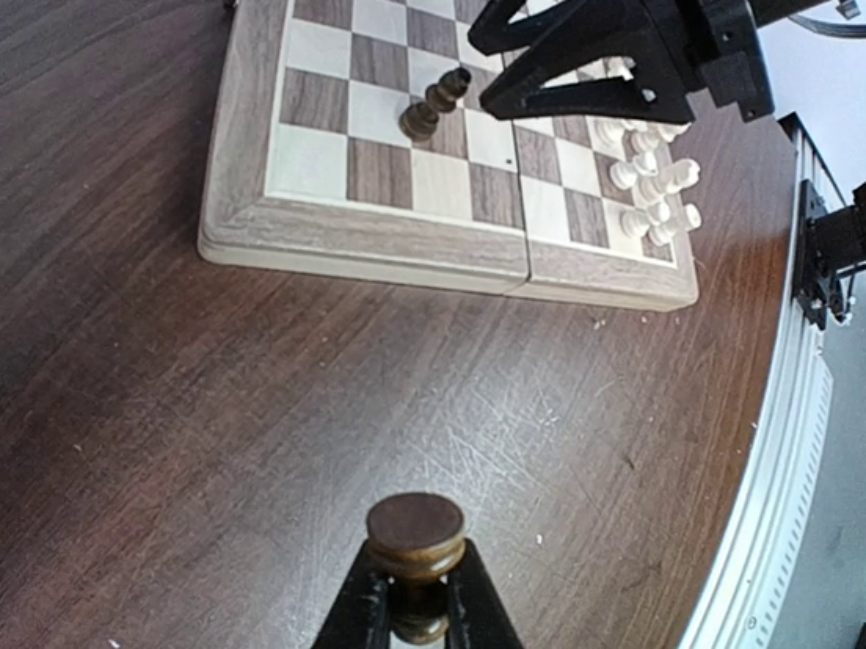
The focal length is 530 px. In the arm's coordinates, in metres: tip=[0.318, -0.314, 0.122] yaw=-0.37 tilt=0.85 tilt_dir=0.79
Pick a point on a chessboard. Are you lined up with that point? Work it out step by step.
Chessboard: pixel (509, 209)
Going straight down, the gripper lands at: (295, 509)
Gap right in the image ≈ 0.086 m
Gap up in the image ≈ 0.135 m
Image right, in the arm's axes = (cos(yaw), sin(yaw)) = (cos(-0.37), sin(-0.37)) = (0.932, -0.362)
Image up, in the arm's axes = (-sin(yaw), cos(yaw)) = (0.362, 0.932)
Move = gap right * image right + gap up * image up = 0.086 * (0.932, -0.362) + 0.135 * (0.362, 0.932) = (0.129, 0.095) m
Target = tip + move = (0.318, -0.314) + (0.129, 0.095) = (0.447, -0.219) m
Distance to move = sqrt(0.129^2 + 0.095^2) = 0.160 m
Lined up (within 0.02 m)? 0.160 >= 0.02, so no
